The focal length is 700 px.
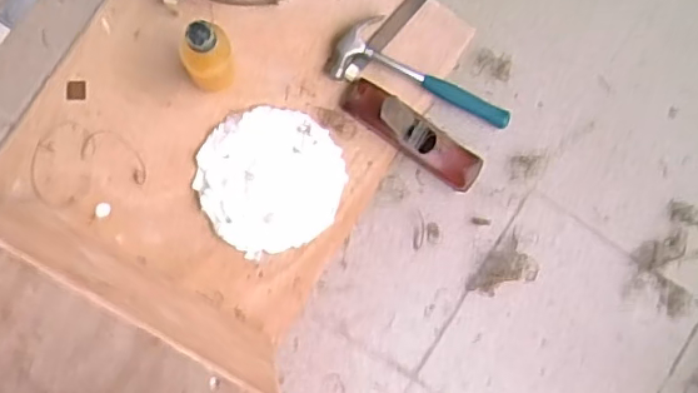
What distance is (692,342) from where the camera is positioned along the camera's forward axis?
93.5 cm

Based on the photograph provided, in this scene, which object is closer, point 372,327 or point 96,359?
point 96,359

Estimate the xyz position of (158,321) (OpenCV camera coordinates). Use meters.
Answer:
(-0.171, 0.112, 0.630)

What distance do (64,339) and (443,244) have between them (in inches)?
19.66

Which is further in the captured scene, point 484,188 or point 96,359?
point 484,188

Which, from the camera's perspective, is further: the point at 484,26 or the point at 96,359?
the point at 484,26

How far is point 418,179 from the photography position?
0.914 m

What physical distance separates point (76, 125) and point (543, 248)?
0.610 meters

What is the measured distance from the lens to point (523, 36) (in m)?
0.936

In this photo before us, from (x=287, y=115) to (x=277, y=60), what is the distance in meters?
0.072

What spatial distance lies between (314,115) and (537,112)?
29.8cm

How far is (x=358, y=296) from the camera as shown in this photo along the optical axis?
89.6cm

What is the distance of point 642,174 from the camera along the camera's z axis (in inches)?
37.12

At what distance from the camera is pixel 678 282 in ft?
3.072

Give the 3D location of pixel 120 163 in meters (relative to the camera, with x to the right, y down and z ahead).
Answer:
(-0.277, -0.040, 0.852)

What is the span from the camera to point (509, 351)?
916 mm

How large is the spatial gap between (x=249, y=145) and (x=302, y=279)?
0.181 meters

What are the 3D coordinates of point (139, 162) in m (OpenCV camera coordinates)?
(-0.255, -0.042, 0.855)

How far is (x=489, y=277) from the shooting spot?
0.909 metres

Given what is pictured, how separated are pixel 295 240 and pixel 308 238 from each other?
0.016 metres

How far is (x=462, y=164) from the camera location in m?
0.885
